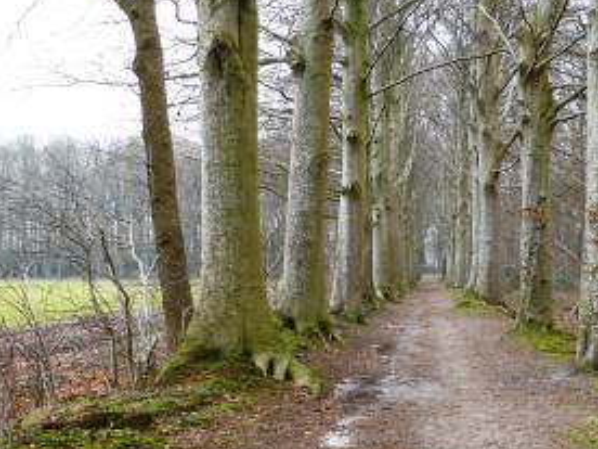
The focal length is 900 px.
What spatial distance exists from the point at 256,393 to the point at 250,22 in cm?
381

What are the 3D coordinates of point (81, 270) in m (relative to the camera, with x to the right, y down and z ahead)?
(-2.42, 0.51, 10.45)

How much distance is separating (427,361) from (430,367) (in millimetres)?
711

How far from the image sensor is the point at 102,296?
37.3 feet

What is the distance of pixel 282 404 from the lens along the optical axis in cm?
859

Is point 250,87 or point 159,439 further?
point 250,87

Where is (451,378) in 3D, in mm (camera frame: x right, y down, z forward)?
(1844, 1849, 10639)

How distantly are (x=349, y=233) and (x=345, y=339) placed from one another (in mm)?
3589

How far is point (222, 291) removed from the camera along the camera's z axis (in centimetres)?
951

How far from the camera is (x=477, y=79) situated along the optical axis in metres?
22.3

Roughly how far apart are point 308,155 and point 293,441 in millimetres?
6251

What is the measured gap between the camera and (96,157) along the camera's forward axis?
13845 millimetres

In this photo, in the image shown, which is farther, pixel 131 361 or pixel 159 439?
pixel 131 361

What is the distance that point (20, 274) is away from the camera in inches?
395

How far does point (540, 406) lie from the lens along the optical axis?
818 centimetres

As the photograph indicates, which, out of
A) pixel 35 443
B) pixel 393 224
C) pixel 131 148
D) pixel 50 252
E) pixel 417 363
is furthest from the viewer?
pixel 393 224

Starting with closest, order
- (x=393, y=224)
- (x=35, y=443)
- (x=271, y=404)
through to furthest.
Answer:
(x=35, y=443) < (x=271, y=404) < (x=393, y=224)

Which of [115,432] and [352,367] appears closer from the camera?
[115,432]

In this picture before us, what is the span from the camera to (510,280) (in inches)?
1773

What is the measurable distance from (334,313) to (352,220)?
1.91 metres

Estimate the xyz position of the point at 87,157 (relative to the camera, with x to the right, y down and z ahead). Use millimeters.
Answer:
(-3553, -1146, 15813)

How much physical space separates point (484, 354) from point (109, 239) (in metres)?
5.53

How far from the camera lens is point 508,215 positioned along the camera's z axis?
158ft
